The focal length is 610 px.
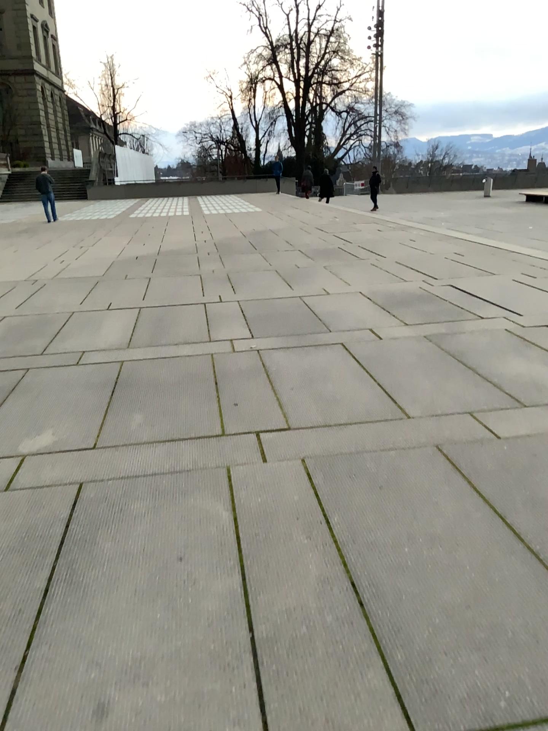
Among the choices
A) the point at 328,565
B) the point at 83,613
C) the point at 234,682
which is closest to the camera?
the point at 234,682

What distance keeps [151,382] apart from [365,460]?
1.91 meters

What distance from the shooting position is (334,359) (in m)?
4.86

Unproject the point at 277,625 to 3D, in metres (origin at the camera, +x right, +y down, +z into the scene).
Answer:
(0.01, 0.91, 2.06)

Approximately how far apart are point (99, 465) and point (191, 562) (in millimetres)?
1078

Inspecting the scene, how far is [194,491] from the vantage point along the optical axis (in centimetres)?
296

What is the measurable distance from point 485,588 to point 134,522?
1.49m

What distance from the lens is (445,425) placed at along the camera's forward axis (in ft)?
11.8

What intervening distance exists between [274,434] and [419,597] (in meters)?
1.55

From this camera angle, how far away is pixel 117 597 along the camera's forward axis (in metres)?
2.24

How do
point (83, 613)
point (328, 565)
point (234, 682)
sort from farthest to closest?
point (328, 565)
point (83, 613)
point (234, 682)

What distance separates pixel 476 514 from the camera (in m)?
2.66

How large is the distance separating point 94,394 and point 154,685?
8.97 ft

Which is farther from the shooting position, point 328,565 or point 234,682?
point 328,565

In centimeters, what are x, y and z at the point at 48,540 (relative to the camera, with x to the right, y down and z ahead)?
(-97, 79, 261)

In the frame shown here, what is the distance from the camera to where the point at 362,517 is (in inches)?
105

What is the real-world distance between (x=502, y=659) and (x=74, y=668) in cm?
135

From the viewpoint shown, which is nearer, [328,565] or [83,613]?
[83,613]

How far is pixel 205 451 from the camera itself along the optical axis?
339 centimetres

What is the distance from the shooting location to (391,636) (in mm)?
1991

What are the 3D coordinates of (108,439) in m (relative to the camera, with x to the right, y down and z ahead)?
(-0.97, 0.49, 3.58)

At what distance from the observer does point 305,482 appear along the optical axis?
300 cm
